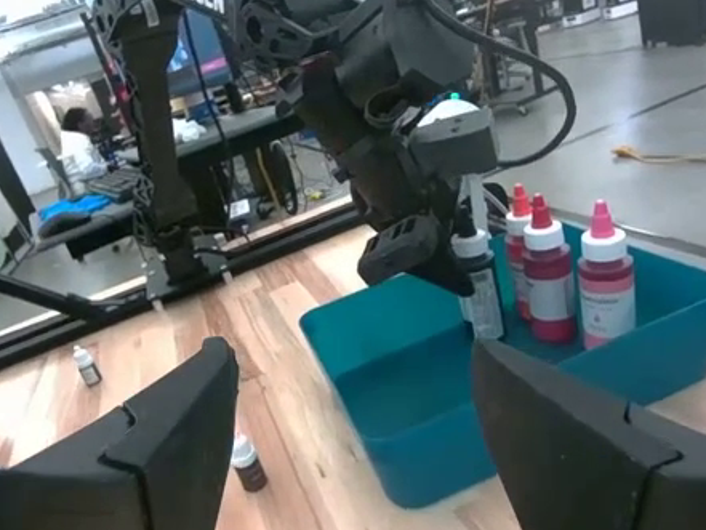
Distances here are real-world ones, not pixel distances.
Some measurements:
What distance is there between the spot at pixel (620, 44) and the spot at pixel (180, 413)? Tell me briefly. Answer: About 6068 millimeters apart.
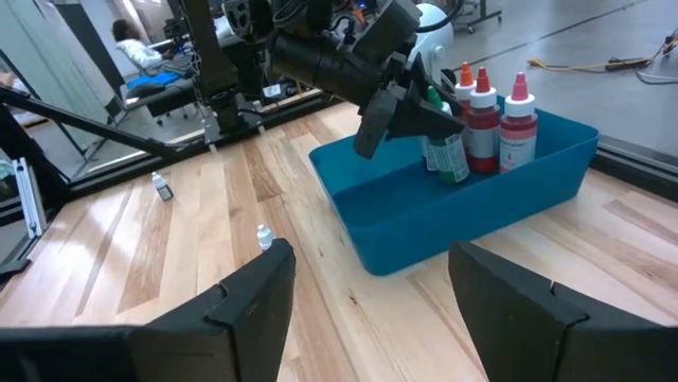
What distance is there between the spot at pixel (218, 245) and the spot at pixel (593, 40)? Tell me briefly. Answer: About 3911 millimeters apart.
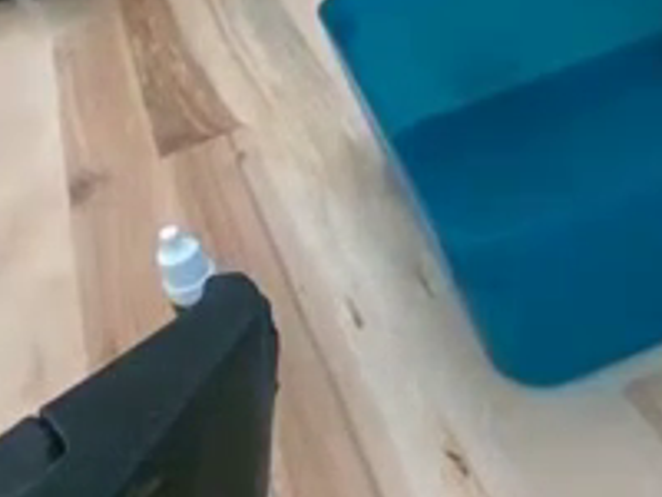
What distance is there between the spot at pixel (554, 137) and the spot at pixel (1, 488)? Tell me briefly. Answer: About 374 millimeters apart.
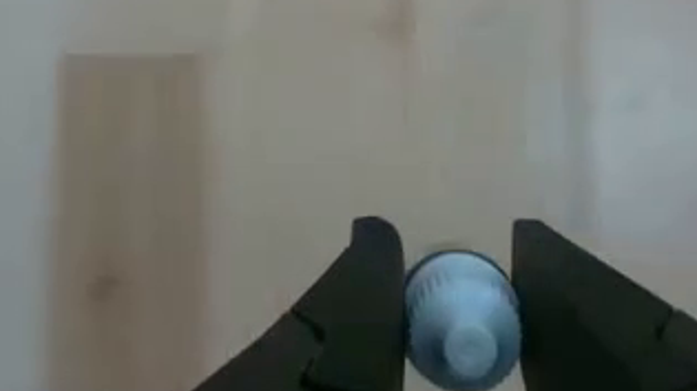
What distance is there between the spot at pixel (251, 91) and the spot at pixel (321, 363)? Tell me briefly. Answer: About 120 millimeters apart.
